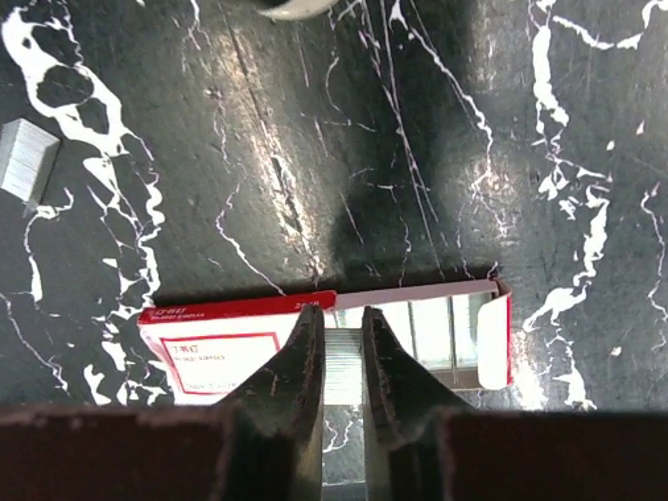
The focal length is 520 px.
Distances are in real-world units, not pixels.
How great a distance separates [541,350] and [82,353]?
0.561 ft

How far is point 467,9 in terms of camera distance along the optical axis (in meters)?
0.126

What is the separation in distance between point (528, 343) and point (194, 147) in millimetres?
126

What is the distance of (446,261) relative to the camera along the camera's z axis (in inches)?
6.37

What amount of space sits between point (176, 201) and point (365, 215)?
5.9 cm

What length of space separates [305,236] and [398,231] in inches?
1.14

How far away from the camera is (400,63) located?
13.5 cm

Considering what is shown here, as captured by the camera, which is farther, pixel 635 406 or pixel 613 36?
pixel 635 406

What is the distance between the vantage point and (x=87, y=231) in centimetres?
17.3

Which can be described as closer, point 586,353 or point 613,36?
point 613,36

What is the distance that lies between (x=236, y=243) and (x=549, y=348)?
111 mm

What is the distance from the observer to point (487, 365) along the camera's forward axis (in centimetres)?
16.8

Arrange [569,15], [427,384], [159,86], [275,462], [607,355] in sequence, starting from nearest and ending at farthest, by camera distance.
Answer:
[275,462] < [427,384] < [569,15] < [159,86] < [607,355]

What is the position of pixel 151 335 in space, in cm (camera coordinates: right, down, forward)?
(-6.2, 2.9, 17.8)

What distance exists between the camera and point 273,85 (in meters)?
0.142

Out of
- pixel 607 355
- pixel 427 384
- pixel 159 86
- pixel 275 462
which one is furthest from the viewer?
pixel 607 355

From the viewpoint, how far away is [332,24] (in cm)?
13.2

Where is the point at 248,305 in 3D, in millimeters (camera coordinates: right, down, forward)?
(-28, 18, 175)

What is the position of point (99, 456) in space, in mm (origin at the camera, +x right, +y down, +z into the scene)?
(-15, 13, 33)

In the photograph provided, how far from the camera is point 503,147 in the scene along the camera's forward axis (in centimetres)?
14.2

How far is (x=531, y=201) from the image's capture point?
14.9cm

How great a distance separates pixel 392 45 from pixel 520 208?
0.059 m

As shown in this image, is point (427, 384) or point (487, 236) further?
point (487, 236)
